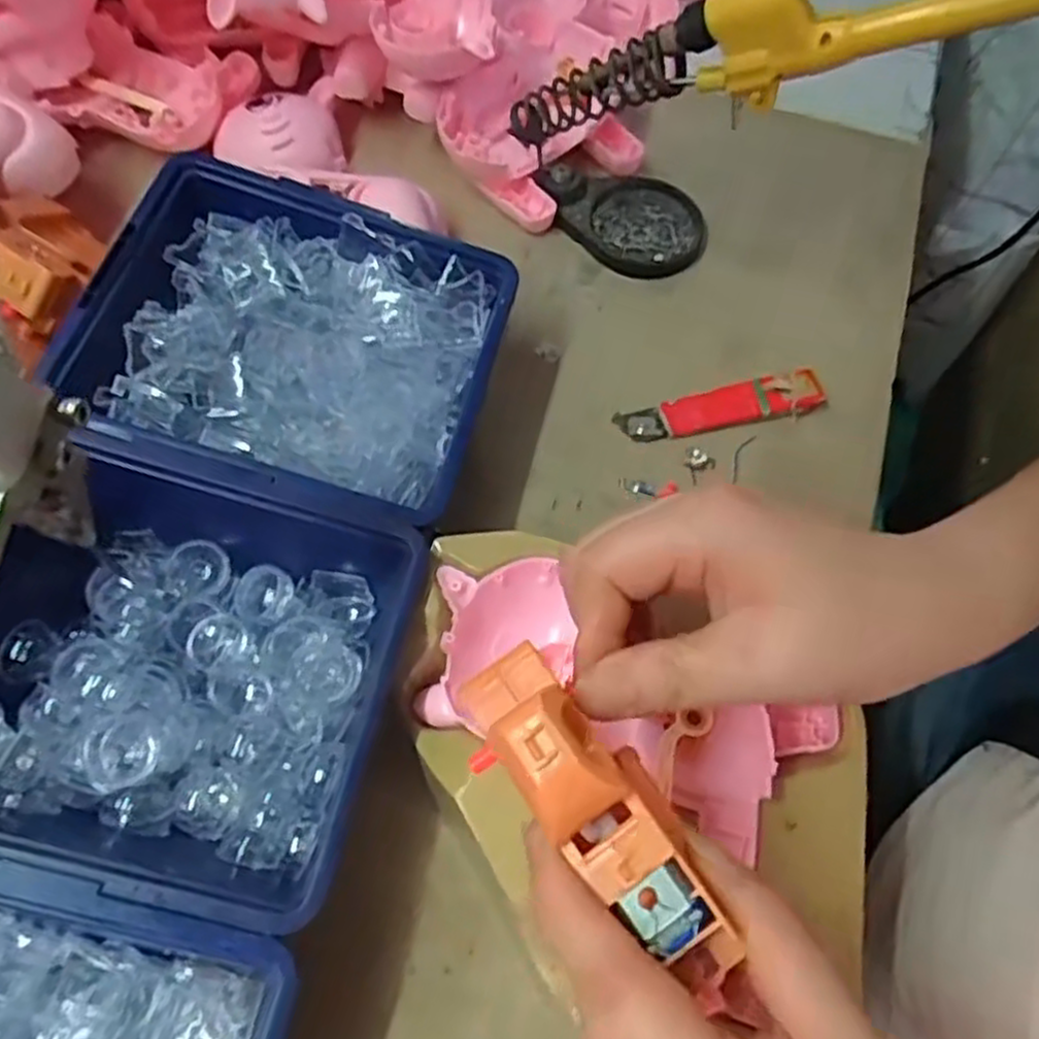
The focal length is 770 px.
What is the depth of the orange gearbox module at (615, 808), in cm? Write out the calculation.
Edge pixels: (491, 665), (723, 973)
Actual size ~ 9.4 cm
Apparent size = sqrt((723 - 491)**2 + (973 - 665)**2) = 386 px
Distance from the camera = focal length * actual size / apparent size = 770 * 9.4 / 386 = 18.8 cm
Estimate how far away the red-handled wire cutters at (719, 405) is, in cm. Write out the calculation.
Edge pixels: (620, 430), (822, 385)
Actual size ~ 10.4 cm
Apparent size = sqrt((822 - 620)**2 + (430 - 385)**2) = 207 px
Distance from the camera = focal length * actual size / apparent size = 770 * 10.4 / 207 = 38.7 cm
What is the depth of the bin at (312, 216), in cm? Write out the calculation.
Edge pixels: (87, 285), (477, 416)
Actual size ~ 18.7 cm
Apparent size = sqrt((477 - 87)**2 + (416 - 285)**2) = 411 px
Distance from the camera = focal length * actual size / apparent size = 770 * 18.7 / 411 = 35.0 cm
